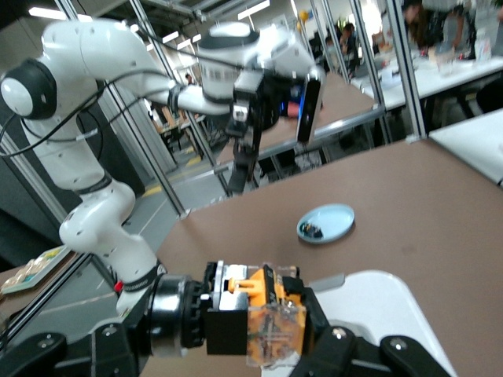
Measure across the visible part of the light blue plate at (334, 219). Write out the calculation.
Actual span ≈ 18.3 cm
Edge pixels: (297, 233), (354, 214)
Span in pixels = √((354 − 297)² + (233 − 214)²) = 60 px
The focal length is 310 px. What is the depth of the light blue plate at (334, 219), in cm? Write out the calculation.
Distance = focal length × actual span ÷ span in pixels = 310 × 18.3 ÷ 60 = 94.5 cm
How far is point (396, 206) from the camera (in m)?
0.91
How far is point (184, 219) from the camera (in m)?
1.47
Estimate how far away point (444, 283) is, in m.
0.62
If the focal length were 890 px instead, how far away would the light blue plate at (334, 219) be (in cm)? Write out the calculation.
Distance = focal length × actual span ÷ span in pixels = 890 × 18.3 ÷ 60 = 271.4 cm
